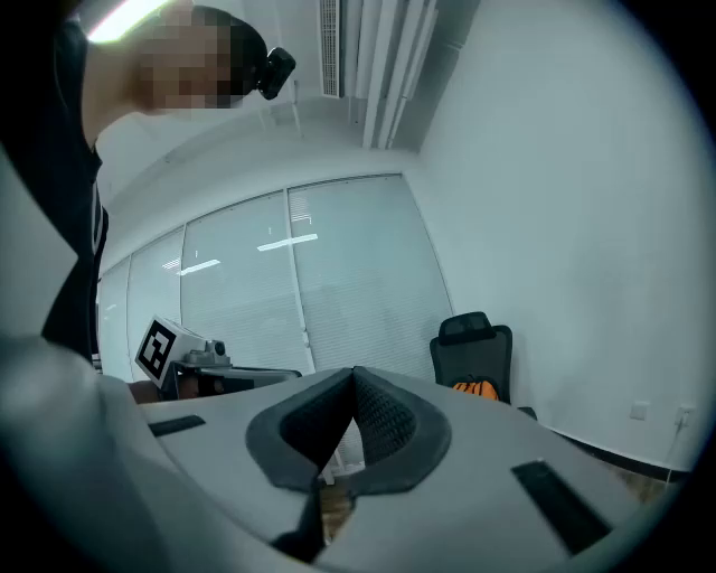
What depth does the camera see the bag at (474, 387) at? (in mm) Leave out the unit. 686
What depth does the camera see point (247, 206) at? (in mm) Leave out the unit. 1284
What depth does the camera see point (391, 376) at? (in mm) Leave out the unit. 92
What depth does the camera see point (484, 373) at? (in mm) Leave out the unit. 752
What depth does the camera see point (265, 169) at? (in mm) Leave out the unit. 1373
What depth does the camera see point (490, 297) at? (in mm) Leave out the unit. 977
Estimate the distance between the camera and point (437, 315). (in mm) Leave out the unit. 1181
